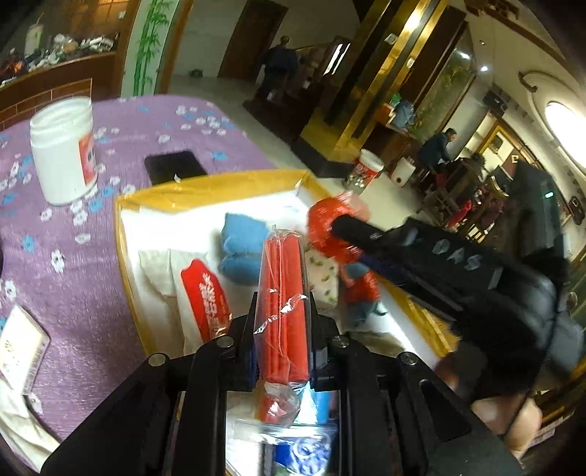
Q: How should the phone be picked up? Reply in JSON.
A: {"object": "black phone", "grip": "by its edges", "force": "gentle", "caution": "avoid pressing on the screen"}
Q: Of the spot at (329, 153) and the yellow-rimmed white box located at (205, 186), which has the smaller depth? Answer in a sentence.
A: Comparing the spot at (329, 153) with the yellow-rimmed white box located at (205, 186), the nearer to the camera is the yellow-rimmed white box located at (205, 186).
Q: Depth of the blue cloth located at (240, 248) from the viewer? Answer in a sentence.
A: The camera sees the blue cloth located at (240, 248) at a depth of 18.1 centimetres.
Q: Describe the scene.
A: A black gripper holds a red item in clear plastic above a yellow-rimmed white box filled with assorted things. The box sits on a purple tablecloth with a white canister and a black phone nearby. People are visible in the indoor space behind it.
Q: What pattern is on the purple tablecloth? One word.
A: Floral
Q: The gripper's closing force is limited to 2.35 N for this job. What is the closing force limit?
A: The closing force limit is 2.35 N.
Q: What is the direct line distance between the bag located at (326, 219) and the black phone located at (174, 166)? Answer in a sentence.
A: The distance separating the bag located at (326, 219) and the black phone located at (174, 166) is roughly 23.1 centimetres.
